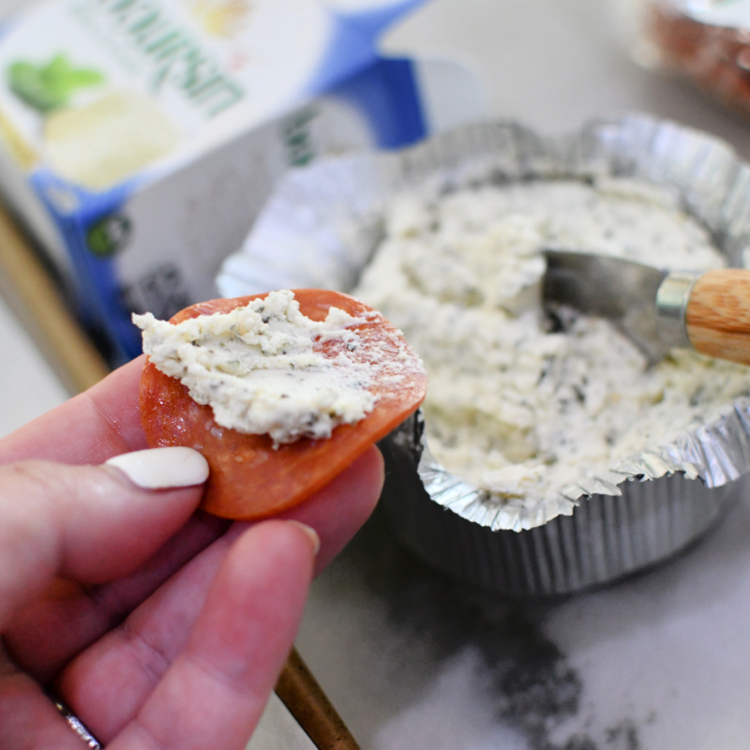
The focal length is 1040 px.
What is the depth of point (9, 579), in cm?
12.1
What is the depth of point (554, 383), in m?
0.171
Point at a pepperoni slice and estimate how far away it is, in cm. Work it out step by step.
Location: (300, 460)
Endpoints: (154, 446), (419, 364)
Size in the image = sqrt((419 - 154)^2 + (446 - 364)^2) = 277 px
Real size: about 3.6 cm
Depth = focal length * real size / size in the image = 1040 * 3.6 / 277 = 13.5 cm
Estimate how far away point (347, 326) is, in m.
0.146
